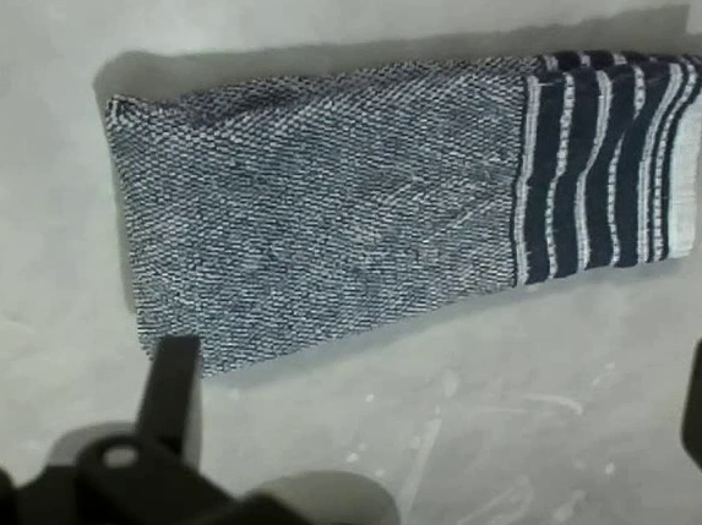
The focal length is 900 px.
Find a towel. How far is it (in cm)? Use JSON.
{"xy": [355, 197], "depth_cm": 47.7}
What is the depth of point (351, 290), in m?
0.497
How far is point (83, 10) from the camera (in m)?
0.432
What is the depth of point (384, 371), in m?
0.605
